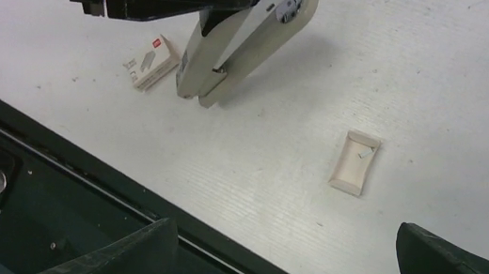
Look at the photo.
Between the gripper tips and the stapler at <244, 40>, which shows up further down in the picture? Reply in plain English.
The gripper tips are further down in the picture.
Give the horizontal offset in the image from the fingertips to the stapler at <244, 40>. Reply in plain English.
To line the gripper up with the stapler at <244, 40>, it needs to move 3.8 centimeters to the left.
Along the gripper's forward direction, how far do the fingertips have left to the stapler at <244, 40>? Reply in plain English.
The along-axis distance from the fingertips to the stapler at <244, 40> works out to 20.3 centimeters.
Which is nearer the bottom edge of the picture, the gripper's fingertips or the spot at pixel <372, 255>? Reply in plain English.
The spot at pixel <372, 255> is closer to the bottom edge than the gripper's fingertips.
